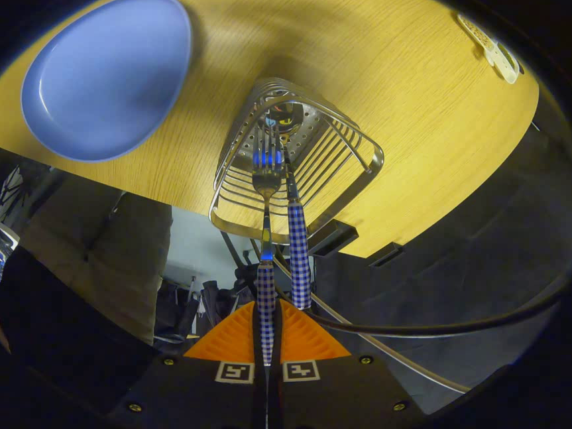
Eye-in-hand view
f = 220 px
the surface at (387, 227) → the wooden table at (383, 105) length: 25 cm
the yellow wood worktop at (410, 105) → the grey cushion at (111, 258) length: 54 cm
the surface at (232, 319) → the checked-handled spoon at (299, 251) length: 7 cm
